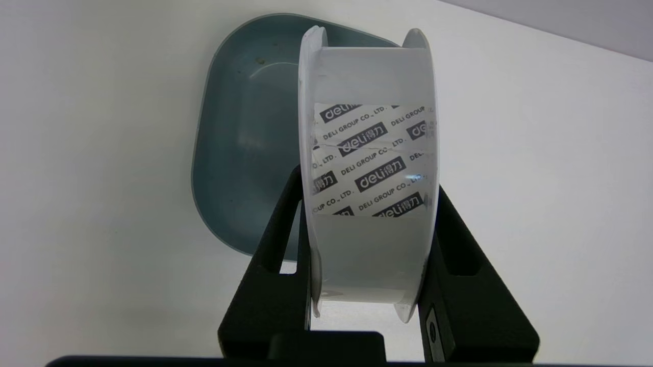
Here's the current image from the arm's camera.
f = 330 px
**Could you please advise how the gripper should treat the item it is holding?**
Hold it firmly without crushing it.

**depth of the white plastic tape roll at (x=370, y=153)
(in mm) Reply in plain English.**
The depth of the white plastic tape roll at (x=370, y=153) is 80 mm.

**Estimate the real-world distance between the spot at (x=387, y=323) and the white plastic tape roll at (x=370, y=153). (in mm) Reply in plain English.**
The segment joining the spot at (x=387, y=323) and the white plastic tape roll at (x=370, y=153) has a length of 186 mm.

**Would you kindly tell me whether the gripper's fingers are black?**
Yes, the gripper's fingers are black.

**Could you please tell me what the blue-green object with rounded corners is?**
It looks like a shallow dish or tray.

